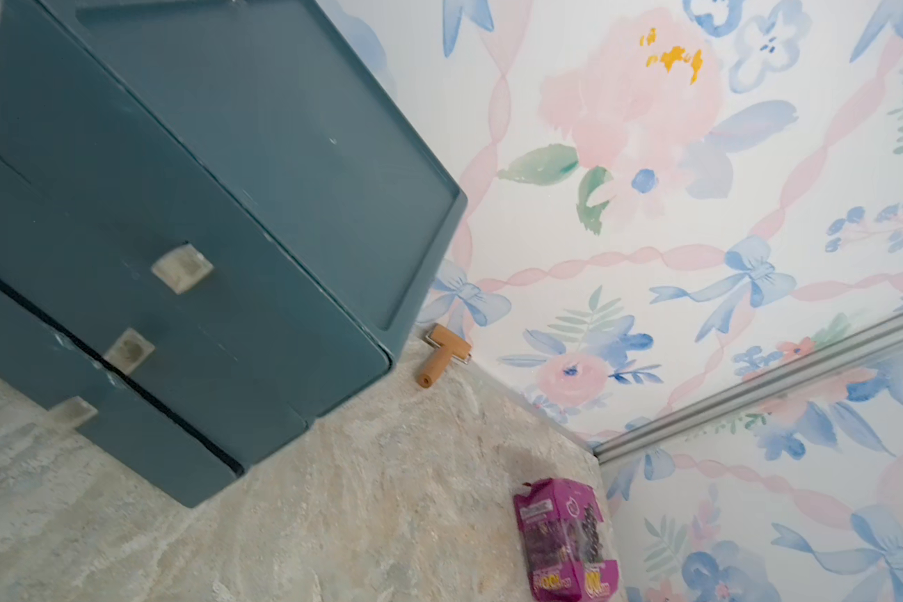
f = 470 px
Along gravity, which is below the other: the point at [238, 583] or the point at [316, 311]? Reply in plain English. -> Of the point at [238, 583] and the point at [316, 311], the point at [238, 583] is lower.
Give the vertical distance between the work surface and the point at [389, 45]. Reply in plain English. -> Relative to the work surface, the height of the point at [389, 45] is 213 millimetres.
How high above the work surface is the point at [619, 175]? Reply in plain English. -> The point at [619, 175] is 303 millimetres above the work surface.
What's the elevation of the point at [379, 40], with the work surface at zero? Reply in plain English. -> Measured up from the work surface, the point at [379, 40] is at 209 millimetres.
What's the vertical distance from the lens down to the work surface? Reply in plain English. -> The camera is 363 millimetres above the work surface.
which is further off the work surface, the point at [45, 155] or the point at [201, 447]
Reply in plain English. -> The one that's higher is the point at [45, 155].
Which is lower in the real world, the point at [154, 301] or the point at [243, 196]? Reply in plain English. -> The one that's lower is the point at [154, 301].
